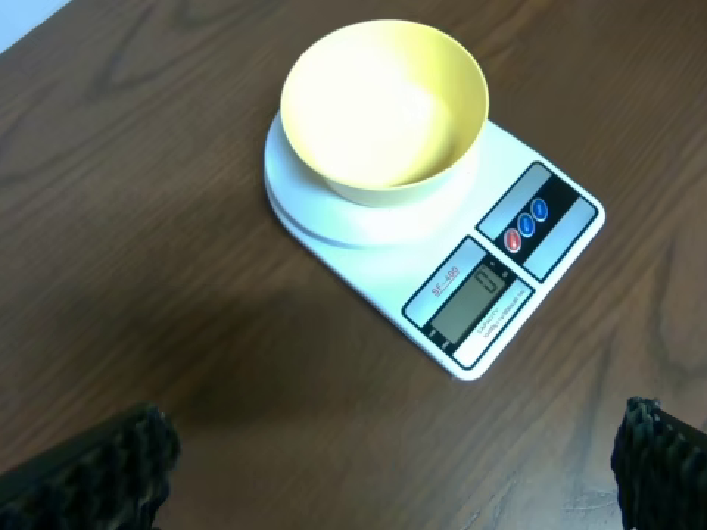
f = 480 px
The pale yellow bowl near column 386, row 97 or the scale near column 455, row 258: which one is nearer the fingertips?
the scale
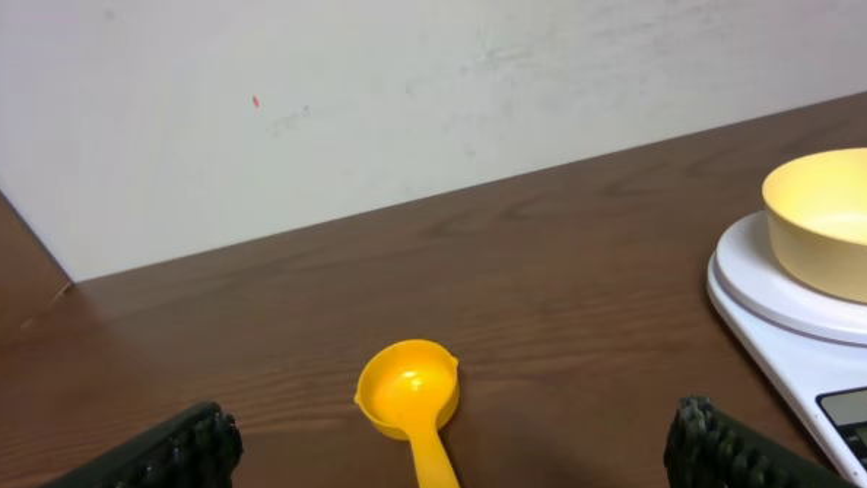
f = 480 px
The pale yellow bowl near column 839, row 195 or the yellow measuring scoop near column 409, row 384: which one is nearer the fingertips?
the yellow measuring scoop
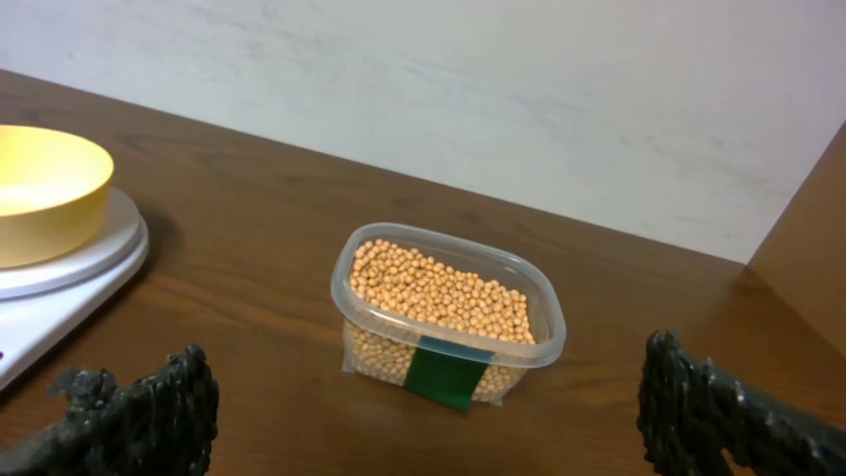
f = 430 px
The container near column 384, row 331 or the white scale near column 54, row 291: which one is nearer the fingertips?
the container
